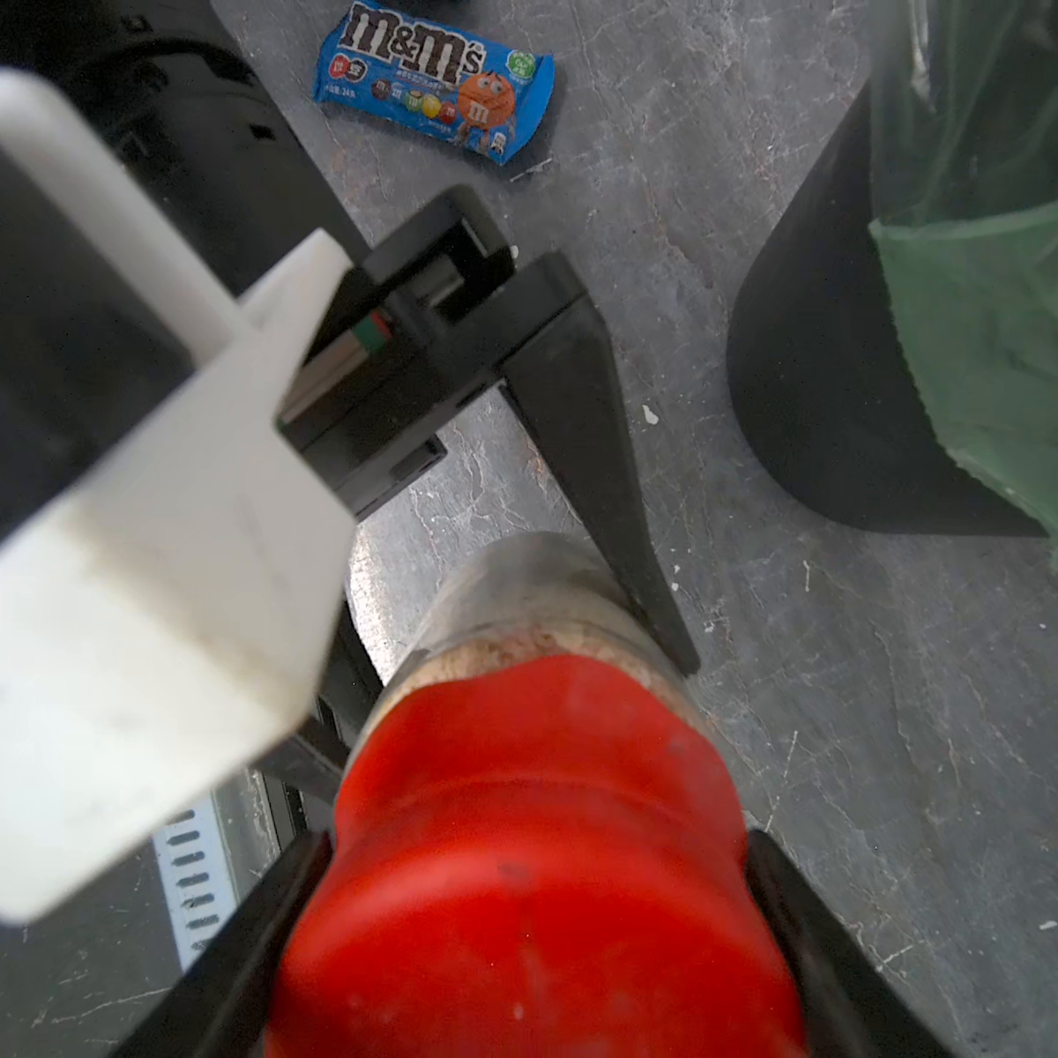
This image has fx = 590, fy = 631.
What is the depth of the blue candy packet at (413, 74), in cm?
33.1
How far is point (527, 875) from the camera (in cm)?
6.1
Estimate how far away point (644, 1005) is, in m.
0.061
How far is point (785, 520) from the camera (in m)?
0.320
